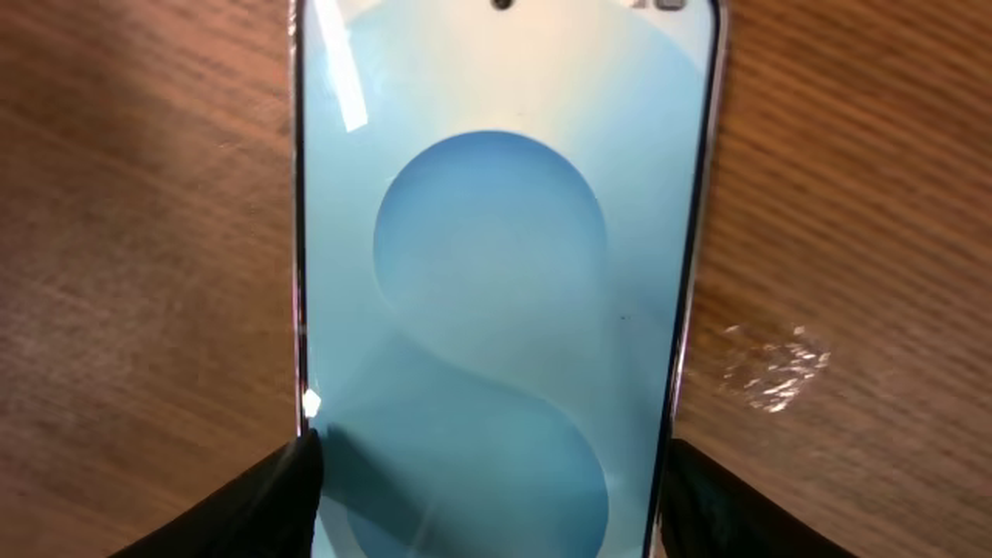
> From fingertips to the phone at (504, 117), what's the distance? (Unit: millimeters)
63 mm
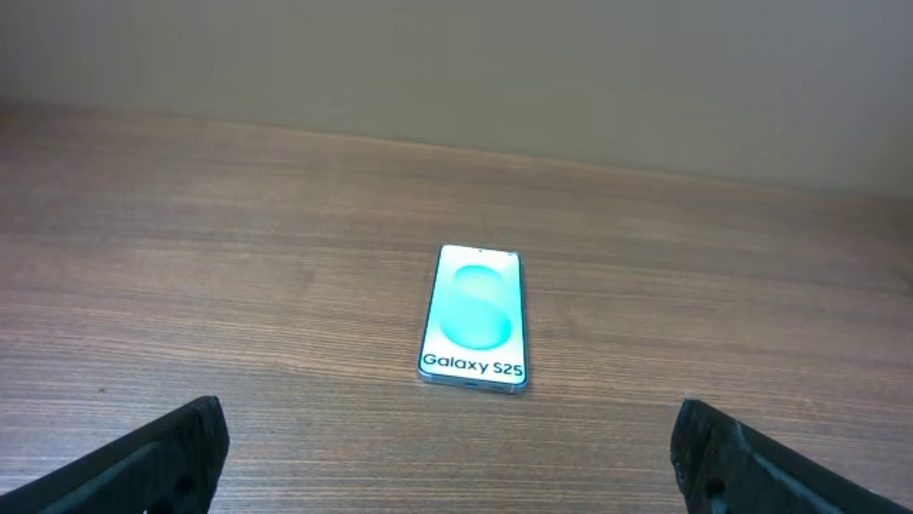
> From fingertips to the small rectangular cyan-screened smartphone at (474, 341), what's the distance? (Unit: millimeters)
217 mm
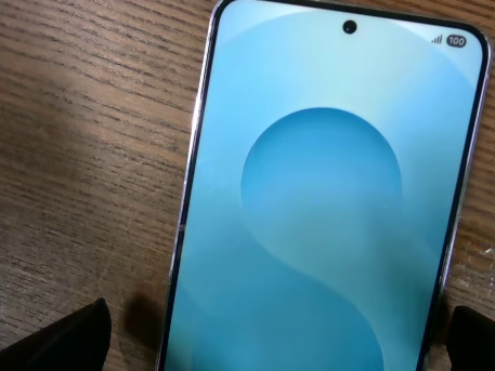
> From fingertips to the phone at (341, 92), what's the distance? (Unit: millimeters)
63 mm
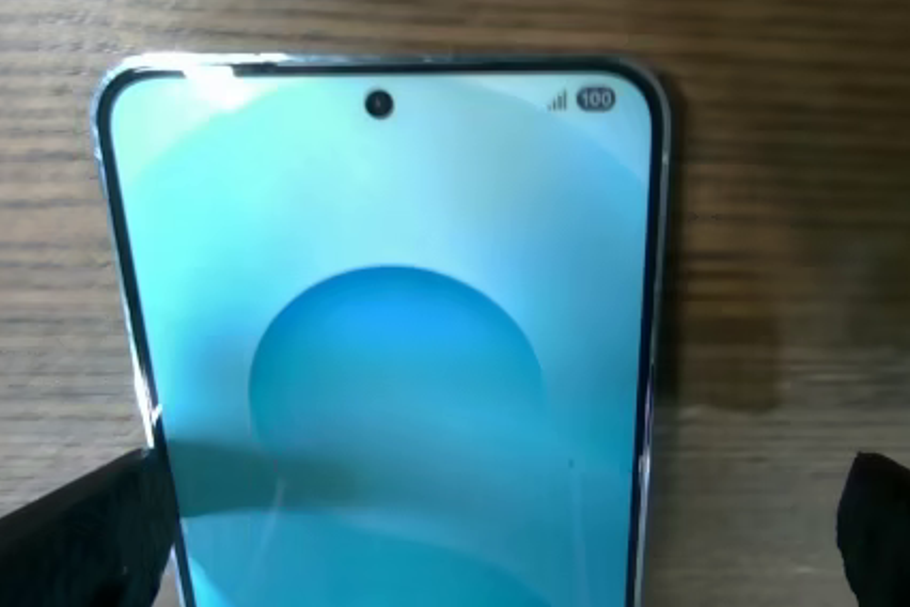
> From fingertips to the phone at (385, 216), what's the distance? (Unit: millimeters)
41 mm
